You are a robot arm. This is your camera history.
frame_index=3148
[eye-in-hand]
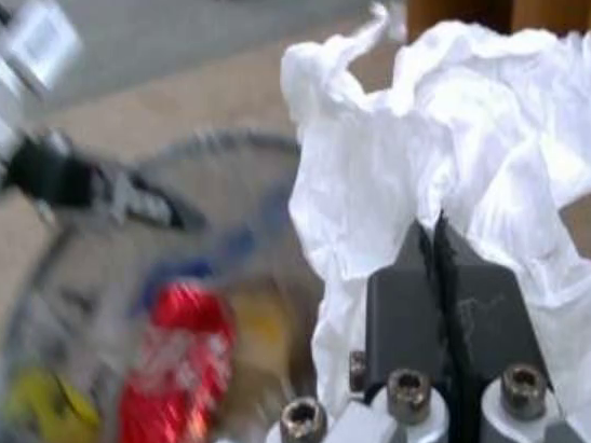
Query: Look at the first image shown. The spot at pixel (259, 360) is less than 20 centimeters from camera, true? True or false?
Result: False.
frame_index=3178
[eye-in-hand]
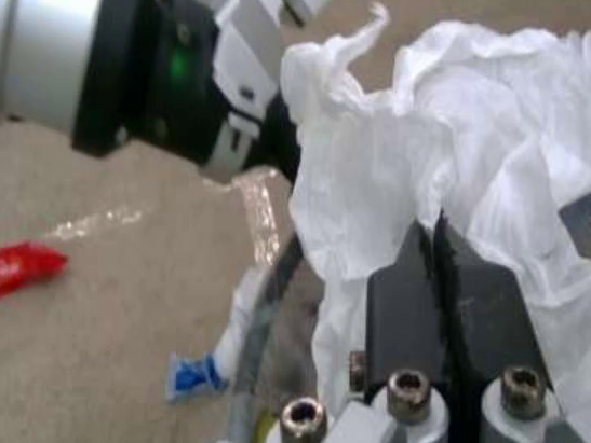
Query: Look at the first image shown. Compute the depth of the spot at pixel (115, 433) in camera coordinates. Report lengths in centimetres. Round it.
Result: The spot at pixel (115, 433) sits about 37 centimeters away.
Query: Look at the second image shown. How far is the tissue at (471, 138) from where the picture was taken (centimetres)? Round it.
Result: The tissue at (471, 138) sits about 14 centimeters away.
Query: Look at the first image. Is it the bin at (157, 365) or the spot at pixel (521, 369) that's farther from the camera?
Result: The bin at (157, 365), it's more distant.
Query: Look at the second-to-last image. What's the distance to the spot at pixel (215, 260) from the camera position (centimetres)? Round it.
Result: About 43 centimeters.
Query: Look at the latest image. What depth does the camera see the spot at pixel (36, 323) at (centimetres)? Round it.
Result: It's 81 centimeters away.
